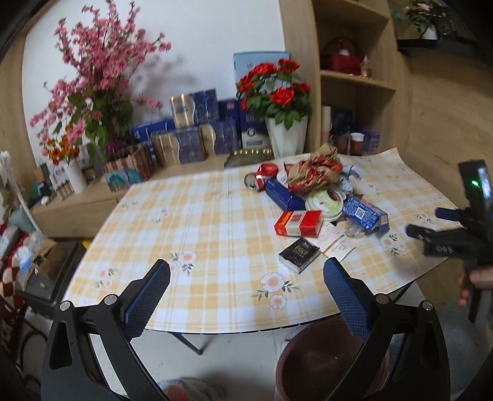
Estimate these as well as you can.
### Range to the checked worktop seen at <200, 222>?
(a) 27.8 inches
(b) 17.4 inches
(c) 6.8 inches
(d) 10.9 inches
(b) 17.4 inches

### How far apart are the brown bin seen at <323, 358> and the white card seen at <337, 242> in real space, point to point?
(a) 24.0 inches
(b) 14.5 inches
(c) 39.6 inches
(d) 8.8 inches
(b) 14.5 inches

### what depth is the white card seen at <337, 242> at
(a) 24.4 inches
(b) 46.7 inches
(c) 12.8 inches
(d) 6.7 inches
(c) 12.8 inches

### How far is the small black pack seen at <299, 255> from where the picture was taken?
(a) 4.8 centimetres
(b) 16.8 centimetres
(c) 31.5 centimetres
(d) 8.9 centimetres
(c) 31.5 centimetres

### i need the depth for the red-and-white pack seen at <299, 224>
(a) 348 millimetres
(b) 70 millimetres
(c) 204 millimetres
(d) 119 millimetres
(a) 348 millimetres

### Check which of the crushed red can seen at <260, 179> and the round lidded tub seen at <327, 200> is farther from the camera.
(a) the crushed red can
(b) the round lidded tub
(a) the crushed red can

